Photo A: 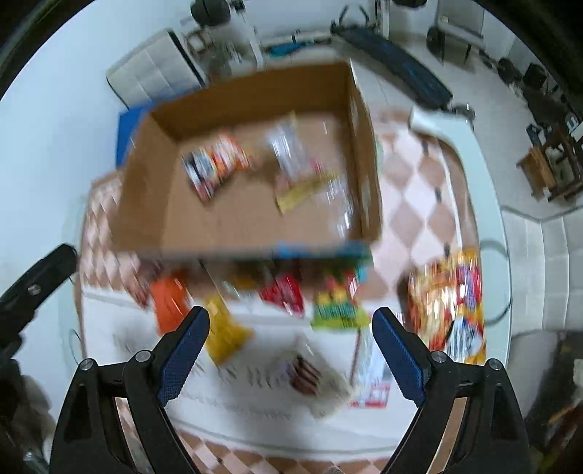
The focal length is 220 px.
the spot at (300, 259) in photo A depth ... 11 inches
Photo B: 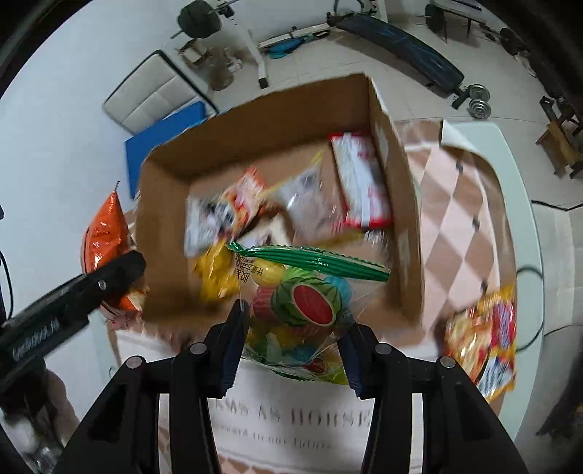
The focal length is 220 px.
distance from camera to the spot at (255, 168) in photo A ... 12 inches
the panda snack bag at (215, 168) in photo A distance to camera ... 11 inches
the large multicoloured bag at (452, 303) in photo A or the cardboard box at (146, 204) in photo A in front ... The large multicoloured bag
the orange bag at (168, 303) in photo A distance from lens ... 12 inches
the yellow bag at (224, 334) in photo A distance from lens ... 11 inches
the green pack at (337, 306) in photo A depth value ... 11 inches
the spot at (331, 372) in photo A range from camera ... 10 inches
